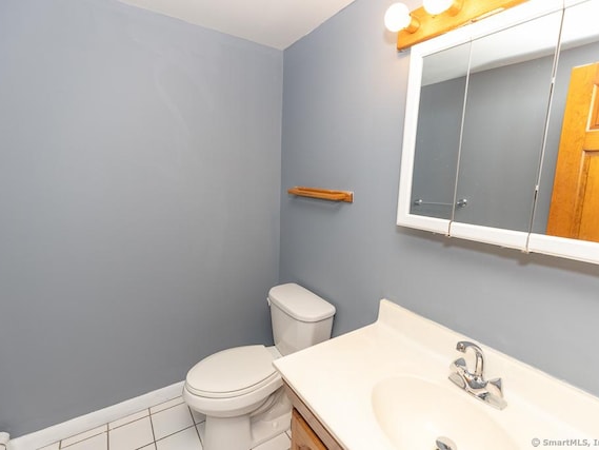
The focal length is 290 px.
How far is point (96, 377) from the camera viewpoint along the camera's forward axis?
155 centimetres

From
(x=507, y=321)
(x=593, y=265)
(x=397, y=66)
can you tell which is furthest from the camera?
(x=397, y=66)

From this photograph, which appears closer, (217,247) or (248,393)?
(248,393)

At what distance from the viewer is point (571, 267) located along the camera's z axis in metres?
0.71

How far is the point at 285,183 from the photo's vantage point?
6.16 ft

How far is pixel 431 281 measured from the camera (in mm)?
1042

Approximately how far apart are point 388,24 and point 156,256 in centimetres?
154

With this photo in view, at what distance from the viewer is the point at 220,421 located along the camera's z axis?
135 cm

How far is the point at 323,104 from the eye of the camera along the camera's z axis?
1483 millimetres

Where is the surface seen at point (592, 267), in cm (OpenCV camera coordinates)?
(71, 10, 68)

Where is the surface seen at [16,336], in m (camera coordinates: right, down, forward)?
(-1.31, 0.52, 1.36)

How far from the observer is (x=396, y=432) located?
83cm

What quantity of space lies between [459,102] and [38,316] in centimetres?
200

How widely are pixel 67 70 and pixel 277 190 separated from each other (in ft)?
3.89

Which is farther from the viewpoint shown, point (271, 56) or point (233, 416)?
point (271, 56)

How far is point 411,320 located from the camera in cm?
109

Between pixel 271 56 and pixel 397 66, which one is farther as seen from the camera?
pixel 271 56

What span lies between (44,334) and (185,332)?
0.65 meters

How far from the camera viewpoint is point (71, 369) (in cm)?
149

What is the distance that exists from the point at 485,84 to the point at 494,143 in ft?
0.60

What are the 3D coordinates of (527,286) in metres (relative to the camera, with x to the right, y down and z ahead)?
(0.64, 0.17, 0.79)

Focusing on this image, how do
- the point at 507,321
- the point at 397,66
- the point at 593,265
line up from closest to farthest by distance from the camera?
the point at 593,265
the point at 507,321
the point at 397,66

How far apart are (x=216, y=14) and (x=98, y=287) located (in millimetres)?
1497
